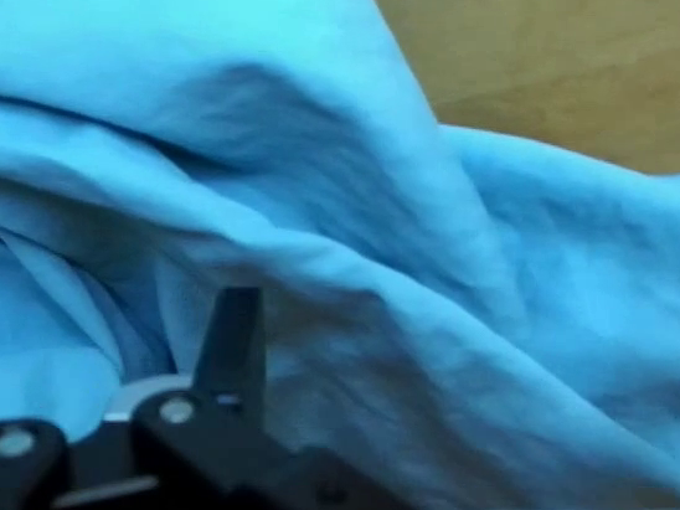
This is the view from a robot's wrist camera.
**Question:** In the actual world, the spot at x=611, y=161 is how far from the spot at x=205, y=371 in cm? A rough figure will do. Return JSON.
**Answer:** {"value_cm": 12}

**Question:** In the actual world, the spot at x=284, y=82 is how far from the spot at x=360, y=201 in cm? A rough figure will do. Return JSON.
**Answer:** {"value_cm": 3}

**Question:** In the actual world, the spot at x=204, y=402 is how far from the spot at x=595, y=181 in cm? A rough figure will do. Return JSON.
**Answer:** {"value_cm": 12}

**Question:** Camera distance of the spot at x=611, y=161 in cm? A rough figure will do. Return JSON.
**Answer:** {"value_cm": 21}

**Question:** What's the distance to the spot at x=204, y=402 from the camera position in cm? A rough figure will do. Return JSON.
**Answer:** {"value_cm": 12}

**Question:** distance from camera to the spot at x=360, y=201 in cm? A rough figure will do. Return JSON.
**Answer:** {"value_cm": 19}

